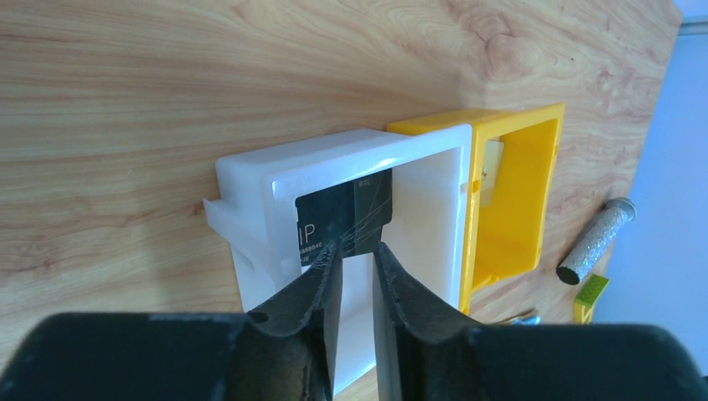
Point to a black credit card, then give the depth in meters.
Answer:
(342,221), 0.208 meters

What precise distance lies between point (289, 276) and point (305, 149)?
0.260ft

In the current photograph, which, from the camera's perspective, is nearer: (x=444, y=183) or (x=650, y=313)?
(x=444, y=183)

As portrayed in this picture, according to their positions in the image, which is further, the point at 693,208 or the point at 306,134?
the point at 693,208

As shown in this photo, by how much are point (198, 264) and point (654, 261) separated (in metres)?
0.994

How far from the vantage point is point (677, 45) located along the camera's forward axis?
2.470 ft

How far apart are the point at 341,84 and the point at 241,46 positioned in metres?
0.066

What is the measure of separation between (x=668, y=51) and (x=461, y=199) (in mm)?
809

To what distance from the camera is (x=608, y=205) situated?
682mm

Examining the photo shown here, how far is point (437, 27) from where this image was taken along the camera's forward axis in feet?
0.868

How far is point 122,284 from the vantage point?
0.171 metres

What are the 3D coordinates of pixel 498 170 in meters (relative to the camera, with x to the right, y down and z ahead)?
(0.115, -0.028, 0.301)

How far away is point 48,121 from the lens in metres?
0.139

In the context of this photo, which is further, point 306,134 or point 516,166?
point 516,166

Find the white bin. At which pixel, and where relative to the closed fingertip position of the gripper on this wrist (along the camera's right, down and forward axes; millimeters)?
(250,180), offset (-45, -28, 3)

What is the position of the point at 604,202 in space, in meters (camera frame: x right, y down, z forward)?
(0.469, -0.003, 0.689)

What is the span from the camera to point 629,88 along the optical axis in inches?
23.91

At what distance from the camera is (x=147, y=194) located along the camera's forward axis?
6.61 inches

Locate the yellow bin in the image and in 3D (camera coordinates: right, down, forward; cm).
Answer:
(518,167), at (12.7, -3.0, 29.0)

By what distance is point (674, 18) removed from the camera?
0.669 metres

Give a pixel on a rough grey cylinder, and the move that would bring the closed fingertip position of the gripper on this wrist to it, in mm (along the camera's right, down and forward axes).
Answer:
(597, 242), offset (409, 49, 466)
